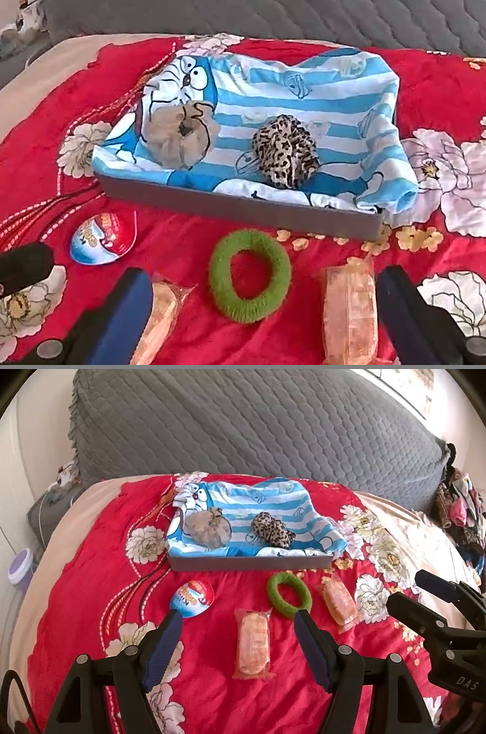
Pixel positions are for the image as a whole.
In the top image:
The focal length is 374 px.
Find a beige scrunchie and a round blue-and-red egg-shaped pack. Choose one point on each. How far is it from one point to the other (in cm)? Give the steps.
Beige scrunchie: pixel (178, 139), depth ≈ 40.9 cm
Round blue-and-red egg-shaped pack: pixel (104, 230), depth ≈ 31.9 cm
Gap in the image plane ≈ 10.4 cm
Depth gap = 40.9 − 31.9 = 9.0 cm
Distance = √(gap in the image plane² + depth gap²) = √(10.4² + 9.0²) = 13.8 cm
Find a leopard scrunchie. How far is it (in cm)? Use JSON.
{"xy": [286, 151], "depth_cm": 34.8}
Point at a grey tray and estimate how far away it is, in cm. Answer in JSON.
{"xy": [246, 208], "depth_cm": 33.8}
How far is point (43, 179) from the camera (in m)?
0.41
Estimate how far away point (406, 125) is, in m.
0.43
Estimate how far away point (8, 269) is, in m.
0.13
